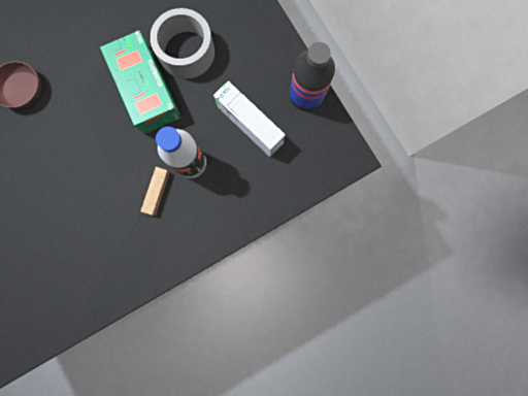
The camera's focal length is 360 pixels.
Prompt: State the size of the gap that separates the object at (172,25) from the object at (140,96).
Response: 0.7 cm.

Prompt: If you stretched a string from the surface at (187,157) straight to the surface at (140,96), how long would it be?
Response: 15.4 cm.

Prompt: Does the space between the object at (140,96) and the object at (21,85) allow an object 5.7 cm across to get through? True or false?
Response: True.

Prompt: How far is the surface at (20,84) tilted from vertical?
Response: 90 degrees.

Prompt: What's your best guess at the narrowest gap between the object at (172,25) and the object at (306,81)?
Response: 14.3 cm.

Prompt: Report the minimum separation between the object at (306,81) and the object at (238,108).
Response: 6.0 cm.

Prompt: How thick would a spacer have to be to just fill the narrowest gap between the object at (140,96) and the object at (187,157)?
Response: 5.3 cm.

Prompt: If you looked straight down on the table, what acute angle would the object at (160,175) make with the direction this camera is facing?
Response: 16 degrees.

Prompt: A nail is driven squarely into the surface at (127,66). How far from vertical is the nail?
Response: 0 degrees.

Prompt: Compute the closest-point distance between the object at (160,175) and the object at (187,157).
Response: 1.2 cm.

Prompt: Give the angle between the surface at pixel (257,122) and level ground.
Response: 0 degrees.

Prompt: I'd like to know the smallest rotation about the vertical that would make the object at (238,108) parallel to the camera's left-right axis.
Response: 44 degrees.

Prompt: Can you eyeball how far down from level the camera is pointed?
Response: 83 degrees.

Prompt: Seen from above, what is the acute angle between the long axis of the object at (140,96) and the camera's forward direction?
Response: 26 degrees.

